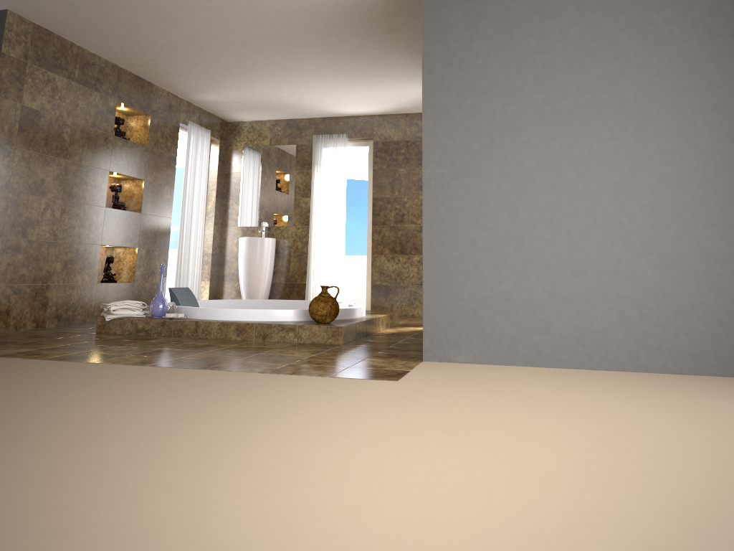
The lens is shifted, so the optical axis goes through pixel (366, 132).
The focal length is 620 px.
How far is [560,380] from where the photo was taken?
2.99 metres

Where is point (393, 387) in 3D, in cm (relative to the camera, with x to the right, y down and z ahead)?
(12, 113, 275)

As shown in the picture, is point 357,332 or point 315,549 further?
point 357,332

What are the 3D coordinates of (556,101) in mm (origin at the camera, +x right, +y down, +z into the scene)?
(1134, -188, 3707)

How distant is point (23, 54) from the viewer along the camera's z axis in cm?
508

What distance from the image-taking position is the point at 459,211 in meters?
3.71

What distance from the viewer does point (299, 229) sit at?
7960 mm

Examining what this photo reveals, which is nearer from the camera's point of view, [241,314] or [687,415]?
[687,415]

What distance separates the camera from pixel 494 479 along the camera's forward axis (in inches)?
59.9

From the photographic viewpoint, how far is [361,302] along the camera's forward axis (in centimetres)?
1013

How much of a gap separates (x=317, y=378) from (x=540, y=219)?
5.06ft

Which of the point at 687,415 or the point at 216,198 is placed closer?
the point at 687,415

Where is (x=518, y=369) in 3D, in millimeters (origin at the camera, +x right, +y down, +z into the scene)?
(817, 1272, 3340)

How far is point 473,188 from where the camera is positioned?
146 inches

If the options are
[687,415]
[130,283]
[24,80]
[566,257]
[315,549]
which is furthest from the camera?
[130,283]

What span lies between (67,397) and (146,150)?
453cm

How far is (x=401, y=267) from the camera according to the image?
296 inches

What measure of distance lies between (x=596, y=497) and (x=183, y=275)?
6.41 meters

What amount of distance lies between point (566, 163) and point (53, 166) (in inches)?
167

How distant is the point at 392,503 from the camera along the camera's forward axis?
1.35 m

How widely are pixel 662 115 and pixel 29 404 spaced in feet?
11.1

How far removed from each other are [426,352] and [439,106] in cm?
147

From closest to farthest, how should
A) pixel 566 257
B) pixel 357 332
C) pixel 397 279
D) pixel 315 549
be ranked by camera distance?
1. pixel 315 549
2. pixel 566 257
3. pixel 357 332
4. pixel 397 279
